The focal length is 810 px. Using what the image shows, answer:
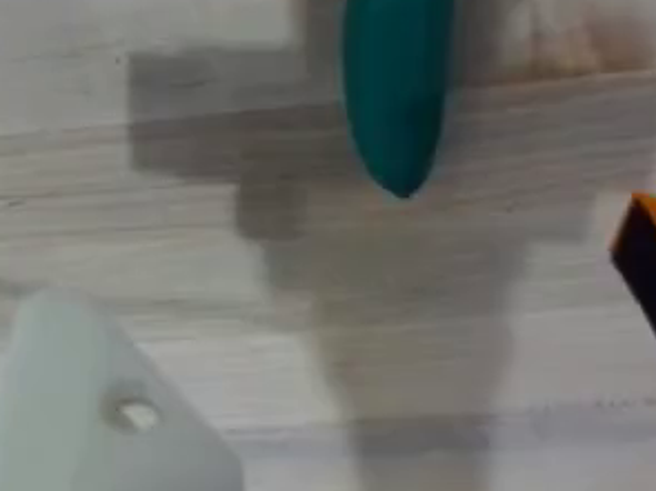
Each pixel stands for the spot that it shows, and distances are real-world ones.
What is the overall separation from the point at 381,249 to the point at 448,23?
0.091 meters

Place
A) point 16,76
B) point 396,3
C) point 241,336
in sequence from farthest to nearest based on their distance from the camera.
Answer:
point 241,336 > point 16,76 > point 396,3

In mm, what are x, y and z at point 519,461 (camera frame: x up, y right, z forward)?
(-87, 76, 341)

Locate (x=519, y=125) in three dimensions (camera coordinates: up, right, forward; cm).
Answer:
(4.2, 6.7, 29.5)

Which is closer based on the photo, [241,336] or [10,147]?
[10,147]

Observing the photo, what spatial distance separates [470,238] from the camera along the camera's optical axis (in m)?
0.307

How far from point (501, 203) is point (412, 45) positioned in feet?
0.284

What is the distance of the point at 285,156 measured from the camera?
0.292 m

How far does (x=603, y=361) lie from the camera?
1.076ft

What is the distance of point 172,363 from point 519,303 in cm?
13.5

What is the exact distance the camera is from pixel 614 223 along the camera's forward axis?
309 millimetres

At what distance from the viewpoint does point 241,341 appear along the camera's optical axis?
0.314m

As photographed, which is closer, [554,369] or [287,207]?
[287,207]

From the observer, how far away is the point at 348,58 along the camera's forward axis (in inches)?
9.81

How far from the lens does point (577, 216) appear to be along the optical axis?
0.307 m

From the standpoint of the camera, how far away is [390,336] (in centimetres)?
31.8

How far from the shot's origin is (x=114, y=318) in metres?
0.308

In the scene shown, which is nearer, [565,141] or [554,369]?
[565,141]

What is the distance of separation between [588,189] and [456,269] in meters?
0.054

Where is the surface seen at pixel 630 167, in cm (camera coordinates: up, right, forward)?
(2.8, 10.7, 30.2)

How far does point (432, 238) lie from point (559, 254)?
0.154 feet

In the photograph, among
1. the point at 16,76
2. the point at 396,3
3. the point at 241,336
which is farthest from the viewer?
the point at 241,336
